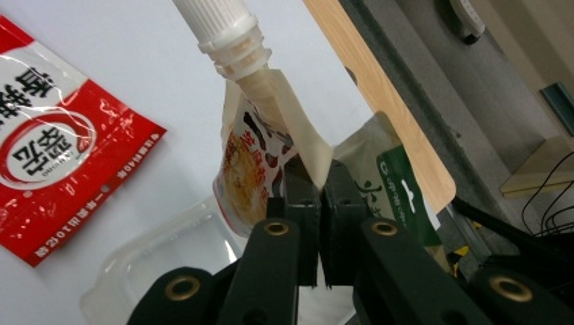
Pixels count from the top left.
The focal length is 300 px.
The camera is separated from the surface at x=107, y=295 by 25.7 centimeters.
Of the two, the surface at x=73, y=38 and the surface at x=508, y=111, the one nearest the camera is the surface at x=73, y=38.
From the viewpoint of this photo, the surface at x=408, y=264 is 5.8 centimeters away.
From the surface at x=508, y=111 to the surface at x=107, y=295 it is 191.4 centimeters.
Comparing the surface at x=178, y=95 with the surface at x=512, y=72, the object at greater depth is the surface at x=512, y=72.
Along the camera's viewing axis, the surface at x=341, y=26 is 48.2 centimeters out.
